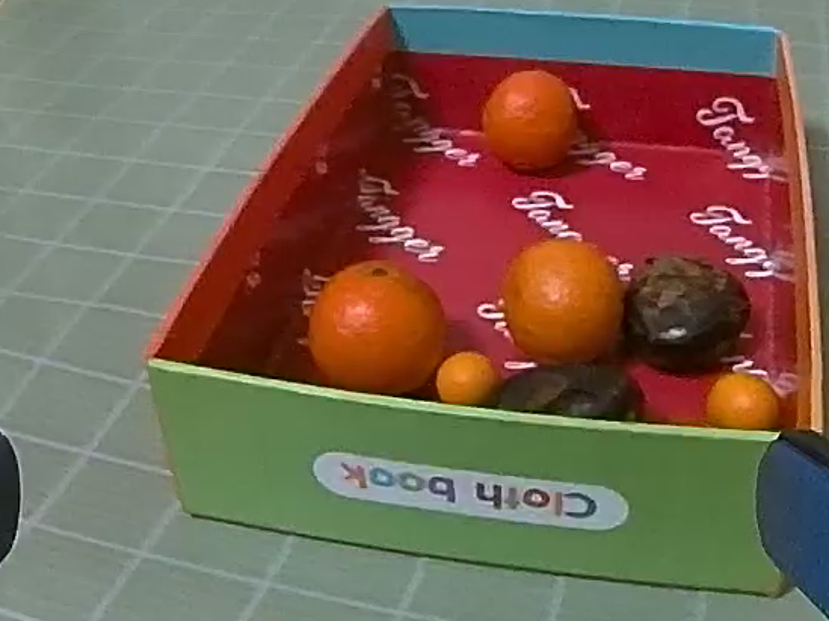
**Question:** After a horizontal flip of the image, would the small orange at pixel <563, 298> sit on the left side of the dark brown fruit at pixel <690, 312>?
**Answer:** No

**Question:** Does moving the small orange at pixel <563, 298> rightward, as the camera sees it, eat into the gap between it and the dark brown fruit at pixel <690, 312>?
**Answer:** Yes

